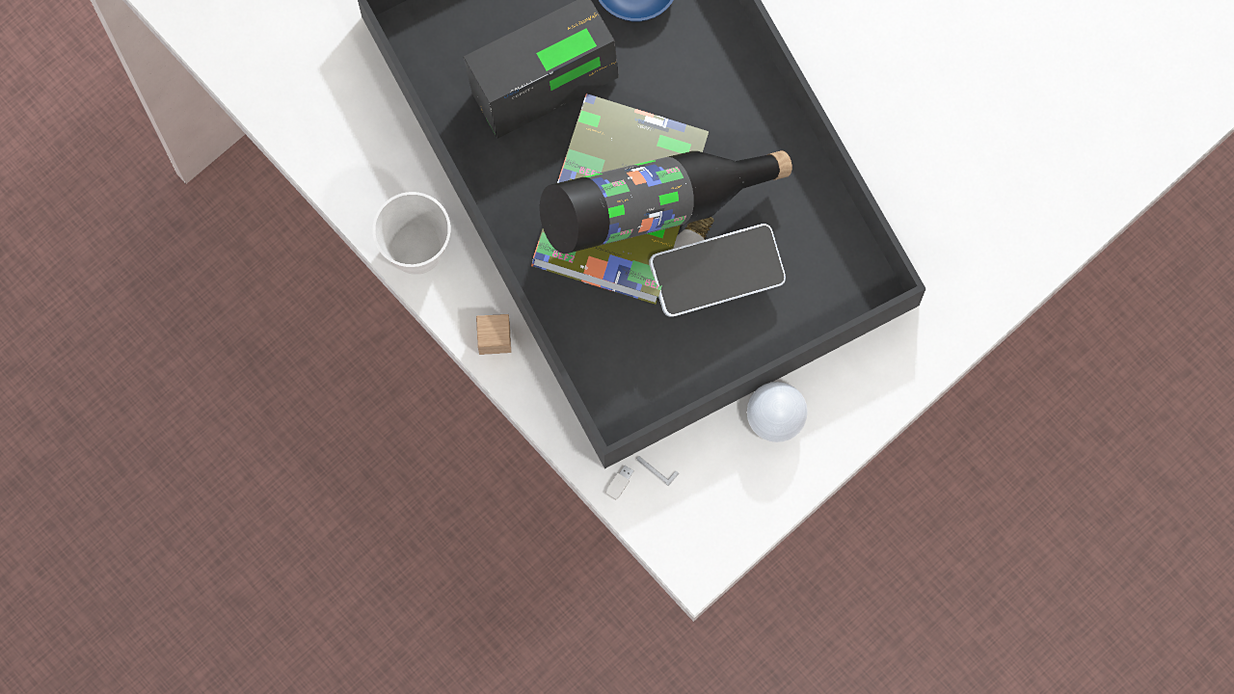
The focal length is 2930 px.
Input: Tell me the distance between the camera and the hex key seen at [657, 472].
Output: 3.24 metres
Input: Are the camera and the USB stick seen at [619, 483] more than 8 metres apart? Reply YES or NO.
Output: NO
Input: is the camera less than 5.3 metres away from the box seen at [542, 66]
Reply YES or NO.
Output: YES
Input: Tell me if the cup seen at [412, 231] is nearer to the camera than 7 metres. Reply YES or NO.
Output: YES
